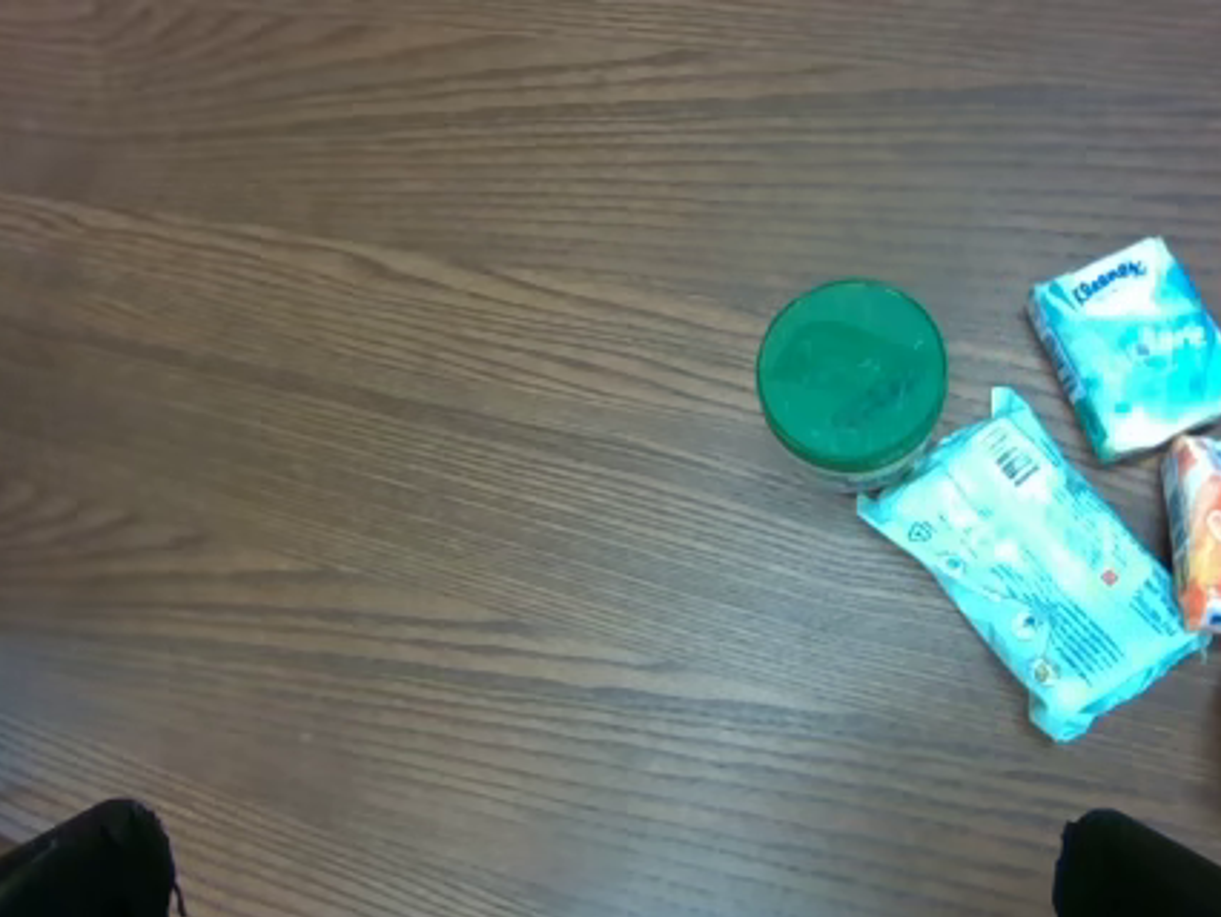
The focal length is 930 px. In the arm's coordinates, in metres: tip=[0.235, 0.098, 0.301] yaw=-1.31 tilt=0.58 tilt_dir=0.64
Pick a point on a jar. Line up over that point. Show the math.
Jar: pixel (852, 345)
Going straight down, the gripper lands at: (795, 673)
Gap right in the image: about 0.025 m
Gap up in the image: about 0.117 m
Image right, in the arm's axes = (cos(yaw), sin(yaw)) = (cos(-1.31), sin(-1.31)) = (0.258, -0.966)
Image up, in the arm's axes = (-sin(yaw), cos(yaw)) = (0.966, 0.258)
Move = gap right * image right + gap up * image up = 0.025 * (0.258, -0.966) + 0.117 * (0.966, 0.258) = (0.119, 0.006) m
New position = tip + move = (0.235, 0.098) + (0.119, 0.006) = (0.354, 0.104) m
Length of the move = sqrt(0.119^2 + 0.006^2) = 0.119 m
Lined up before moving (within 0.02 m)? 0.119 >= 0.02, so no
